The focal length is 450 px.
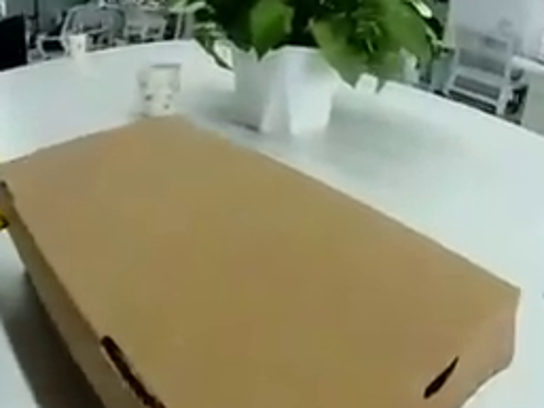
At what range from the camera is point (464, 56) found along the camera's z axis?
2.920 m

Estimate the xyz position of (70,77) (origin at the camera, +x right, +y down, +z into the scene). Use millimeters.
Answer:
(-505, -341, 1034)

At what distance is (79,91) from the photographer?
87.0cm

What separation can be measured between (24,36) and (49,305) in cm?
273.4

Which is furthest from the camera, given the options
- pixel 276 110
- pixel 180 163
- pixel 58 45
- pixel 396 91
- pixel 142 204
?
pixel 58 45

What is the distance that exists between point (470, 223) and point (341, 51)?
0.246m

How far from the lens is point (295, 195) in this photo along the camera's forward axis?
0.711 ft

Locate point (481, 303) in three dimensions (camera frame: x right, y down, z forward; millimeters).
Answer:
(79, 35, 152)

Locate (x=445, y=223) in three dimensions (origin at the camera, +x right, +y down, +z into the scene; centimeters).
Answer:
(17.3, 1.5, 42.4)

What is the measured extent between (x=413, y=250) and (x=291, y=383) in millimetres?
87

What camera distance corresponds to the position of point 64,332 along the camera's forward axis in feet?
0.544

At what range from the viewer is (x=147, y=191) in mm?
217

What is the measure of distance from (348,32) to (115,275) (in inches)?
17.64

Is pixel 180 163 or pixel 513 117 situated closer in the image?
pixel 180 163

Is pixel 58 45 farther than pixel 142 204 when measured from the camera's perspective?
Yes

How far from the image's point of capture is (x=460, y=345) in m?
0.133

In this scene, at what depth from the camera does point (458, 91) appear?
2.992 metres

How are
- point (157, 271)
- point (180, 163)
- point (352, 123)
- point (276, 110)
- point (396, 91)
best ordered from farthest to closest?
point (396, 91) > point (352, 123) > point (276, 110) > point (180, 163) > point (157, 271)

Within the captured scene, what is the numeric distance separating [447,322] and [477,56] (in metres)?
3.265

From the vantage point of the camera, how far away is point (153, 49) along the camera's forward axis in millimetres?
1442

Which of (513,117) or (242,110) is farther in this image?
(513,117)

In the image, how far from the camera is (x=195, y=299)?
0.148 meters

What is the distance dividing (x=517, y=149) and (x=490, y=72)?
2.530 meters
